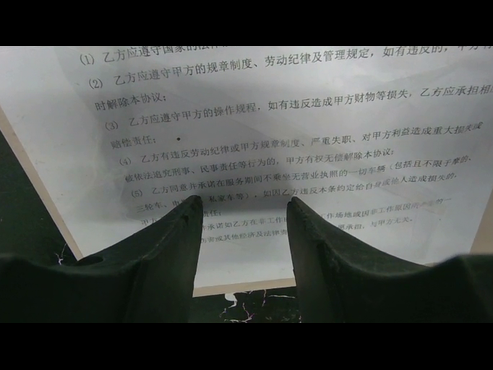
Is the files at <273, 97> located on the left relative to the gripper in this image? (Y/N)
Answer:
N
